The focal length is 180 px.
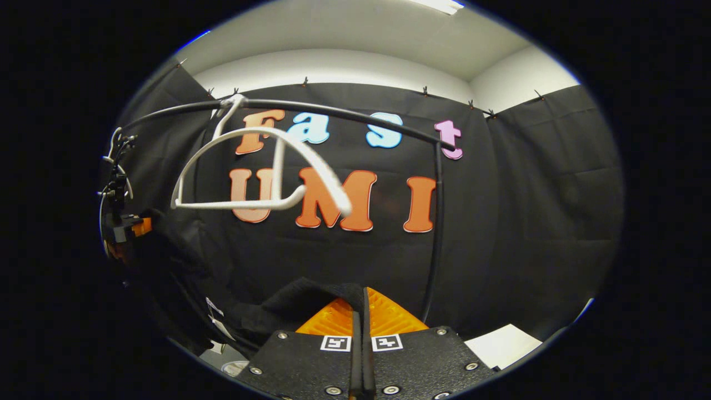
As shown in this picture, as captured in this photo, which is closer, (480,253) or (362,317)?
(362,317)

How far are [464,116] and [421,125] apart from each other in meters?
0.441

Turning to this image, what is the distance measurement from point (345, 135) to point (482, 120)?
111.1cm

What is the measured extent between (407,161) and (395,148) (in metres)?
0.112

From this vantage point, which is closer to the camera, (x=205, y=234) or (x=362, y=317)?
(x=362, y=317)

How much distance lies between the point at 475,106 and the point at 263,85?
69.31 inches

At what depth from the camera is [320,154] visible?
910mm

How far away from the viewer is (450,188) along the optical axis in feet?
3.049

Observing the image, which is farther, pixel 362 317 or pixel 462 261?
pixel 462 261

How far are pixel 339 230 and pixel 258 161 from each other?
0.643 metres

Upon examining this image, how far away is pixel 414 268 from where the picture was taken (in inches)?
34.21

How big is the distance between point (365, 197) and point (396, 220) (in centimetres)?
21.6

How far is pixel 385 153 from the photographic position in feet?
3.064

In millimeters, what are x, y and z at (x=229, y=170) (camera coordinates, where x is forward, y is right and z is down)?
(887, -797, -238)

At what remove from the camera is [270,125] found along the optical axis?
0.874 meters

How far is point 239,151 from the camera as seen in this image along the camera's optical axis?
868 mm

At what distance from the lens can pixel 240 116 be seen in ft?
2.854

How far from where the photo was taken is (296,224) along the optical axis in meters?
0.882

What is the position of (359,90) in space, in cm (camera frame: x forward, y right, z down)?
(94.7, 2.1, -84.6)

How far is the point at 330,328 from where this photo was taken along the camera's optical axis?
78 mm

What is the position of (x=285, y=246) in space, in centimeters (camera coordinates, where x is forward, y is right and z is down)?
(86.9, -37.6, 25.3)
